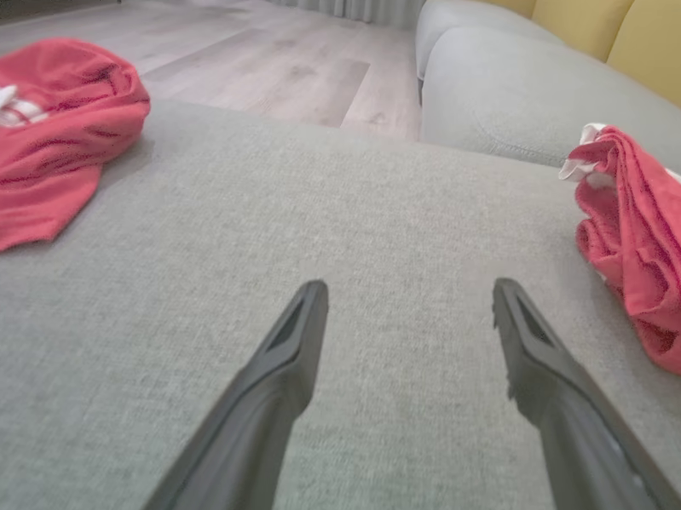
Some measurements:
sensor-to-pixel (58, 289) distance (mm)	195
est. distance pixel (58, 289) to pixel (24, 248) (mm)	38
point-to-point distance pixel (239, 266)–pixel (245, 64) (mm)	1878
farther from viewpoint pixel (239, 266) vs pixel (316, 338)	pixel (239, 266)
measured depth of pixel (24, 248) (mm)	215
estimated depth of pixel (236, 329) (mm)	181
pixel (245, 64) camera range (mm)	1863
